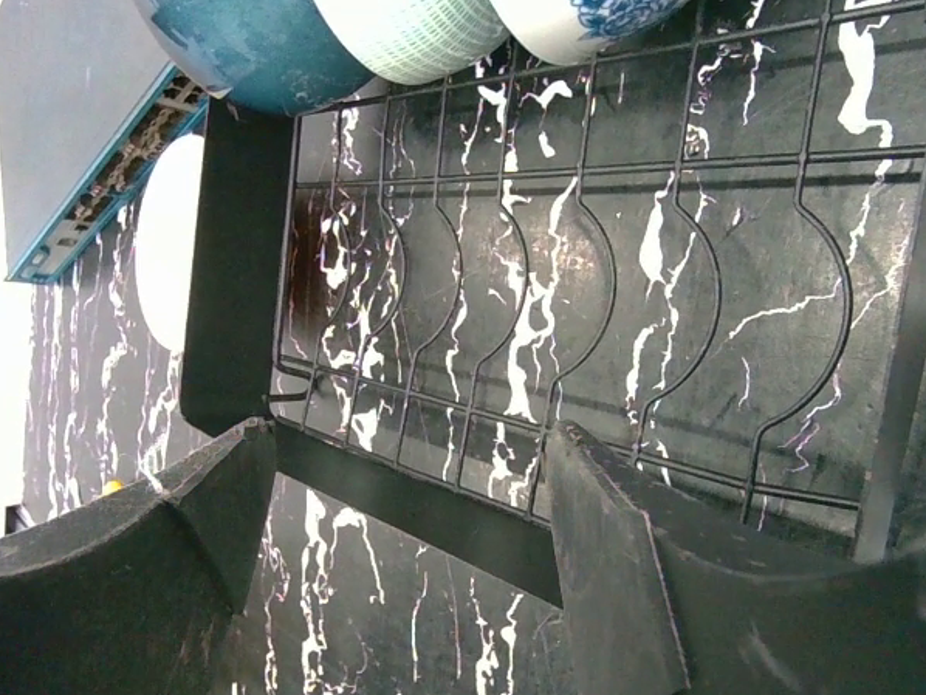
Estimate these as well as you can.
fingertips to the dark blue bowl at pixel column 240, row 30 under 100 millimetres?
No.

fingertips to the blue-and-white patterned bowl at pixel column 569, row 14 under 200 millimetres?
Yes.

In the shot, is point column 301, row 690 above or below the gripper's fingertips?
Below.

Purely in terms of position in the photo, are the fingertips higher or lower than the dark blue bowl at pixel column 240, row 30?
Lower.

